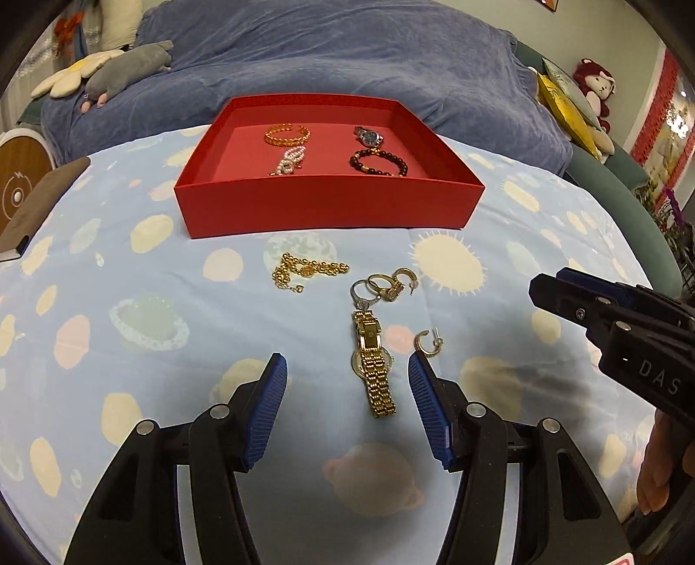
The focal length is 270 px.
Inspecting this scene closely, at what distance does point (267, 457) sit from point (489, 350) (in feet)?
0.50

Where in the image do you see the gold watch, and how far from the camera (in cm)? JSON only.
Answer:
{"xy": [372, 363], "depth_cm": 14.4}

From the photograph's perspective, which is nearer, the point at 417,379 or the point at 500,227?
the point at 417,379

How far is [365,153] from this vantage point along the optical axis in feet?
0.93

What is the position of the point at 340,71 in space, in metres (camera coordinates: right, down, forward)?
(-0.027, -0.678, 0.620)

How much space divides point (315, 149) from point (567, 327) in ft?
1.08

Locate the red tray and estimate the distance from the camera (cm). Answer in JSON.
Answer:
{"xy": [325, 208], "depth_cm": 18.7}

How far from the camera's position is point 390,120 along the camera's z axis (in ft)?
1.13

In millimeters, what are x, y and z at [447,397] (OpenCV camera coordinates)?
(34, 36, 83)

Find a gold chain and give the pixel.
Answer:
(303, 270)

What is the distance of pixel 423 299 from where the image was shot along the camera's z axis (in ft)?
0.59

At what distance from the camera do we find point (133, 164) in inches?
9.45

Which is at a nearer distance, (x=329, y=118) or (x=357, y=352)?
(x=357, y=352)

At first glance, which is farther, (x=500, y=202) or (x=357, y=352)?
(x=500, y=202)

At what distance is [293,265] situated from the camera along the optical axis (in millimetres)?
179

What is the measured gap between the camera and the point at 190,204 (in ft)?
0.51

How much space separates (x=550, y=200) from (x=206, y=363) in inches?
19.68

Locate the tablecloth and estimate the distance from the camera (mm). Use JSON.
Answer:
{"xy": [130, 304], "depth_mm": 142}

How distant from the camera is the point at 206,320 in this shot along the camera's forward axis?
14.8cm

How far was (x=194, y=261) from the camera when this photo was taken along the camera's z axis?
17.1cm

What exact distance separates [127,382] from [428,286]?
213 mm
